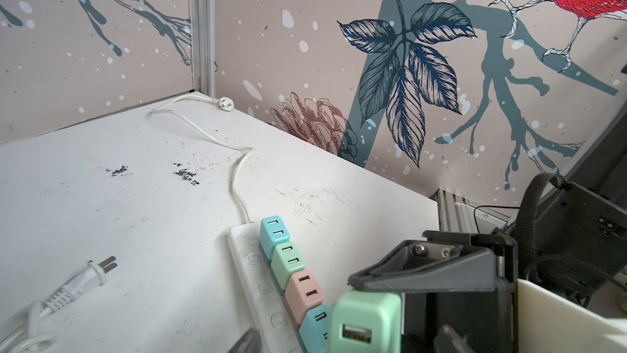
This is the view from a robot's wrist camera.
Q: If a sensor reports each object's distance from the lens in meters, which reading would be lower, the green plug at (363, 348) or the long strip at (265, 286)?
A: the green plug
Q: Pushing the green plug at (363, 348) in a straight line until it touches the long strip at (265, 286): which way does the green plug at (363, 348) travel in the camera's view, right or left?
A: left
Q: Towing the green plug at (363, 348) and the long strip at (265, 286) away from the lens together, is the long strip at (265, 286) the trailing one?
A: no
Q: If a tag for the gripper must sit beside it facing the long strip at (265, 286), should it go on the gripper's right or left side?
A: left
